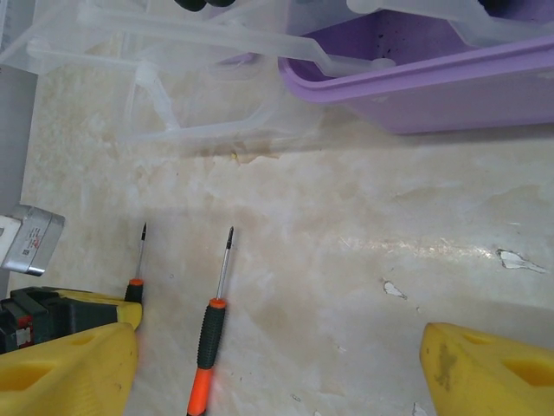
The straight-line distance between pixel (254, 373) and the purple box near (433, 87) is 186 millimetres.
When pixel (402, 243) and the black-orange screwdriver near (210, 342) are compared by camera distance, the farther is the black-orange screwdriver near (210, 342).
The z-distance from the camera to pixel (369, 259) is 172 millimetres.
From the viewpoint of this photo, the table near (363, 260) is 174 millimetres away.
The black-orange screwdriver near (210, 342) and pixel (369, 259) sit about 122 millimetres from each other.
